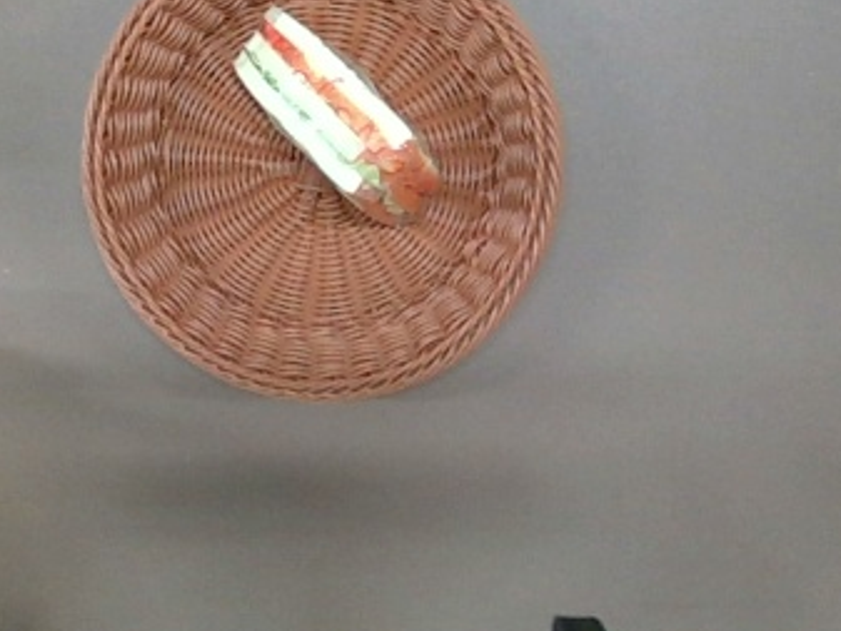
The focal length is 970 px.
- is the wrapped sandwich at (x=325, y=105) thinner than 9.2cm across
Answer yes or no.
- yes
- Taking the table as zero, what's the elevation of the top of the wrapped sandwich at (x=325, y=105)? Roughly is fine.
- It reaches 13cm.
